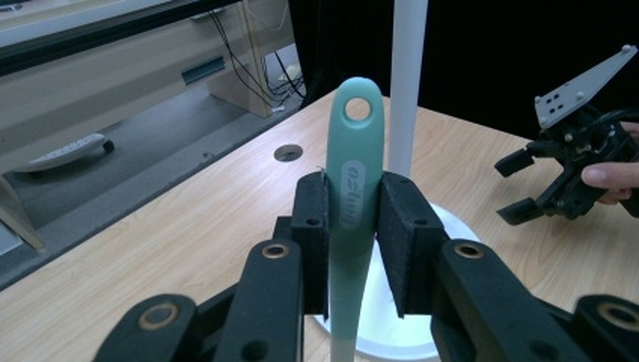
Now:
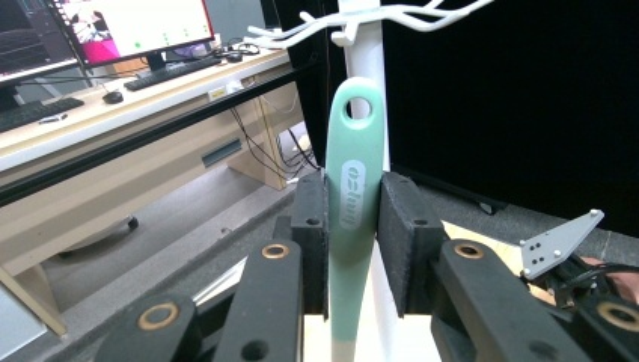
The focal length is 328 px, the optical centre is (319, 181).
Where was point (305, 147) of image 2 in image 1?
[293, 75]
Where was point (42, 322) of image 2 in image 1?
[17, 235]
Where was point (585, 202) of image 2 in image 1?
hidden
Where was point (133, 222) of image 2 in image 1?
[108, 145]
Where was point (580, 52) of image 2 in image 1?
out of view
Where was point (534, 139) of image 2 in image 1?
[534, 61]
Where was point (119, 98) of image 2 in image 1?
out of view
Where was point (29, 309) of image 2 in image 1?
[0, 221]
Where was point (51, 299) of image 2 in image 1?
[25, 216]
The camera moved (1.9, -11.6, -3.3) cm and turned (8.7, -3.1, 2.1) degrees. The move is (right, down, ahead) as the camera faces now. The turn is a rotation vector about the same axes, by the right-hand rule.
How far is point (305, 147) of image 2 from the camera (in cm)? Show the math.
Same point in image 1: (293, 75)
Lens distortion: small
With the camera's turn undone = (293, 75) rotated by (-8.7, 3.1, -2.1) degrees = (309, 129)
Disparity in y = 129 - 147 = -18 px
Pixels from centre = 129 - 181 = -52 px
Depth = (focal length * move down - pixels from centre * move ahead) / disparity = (328 * (-11.6) - (-52) * (-3.3)) / (-18) = (-3804.8 - 171.6) / (-18) = -3976.4 / (-18) = 220.9 cm
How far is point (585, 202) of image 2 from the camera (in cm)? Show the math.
Same point in image 1: hidden, so can't triangulate
Depth by eye ≈ 111.8 cm
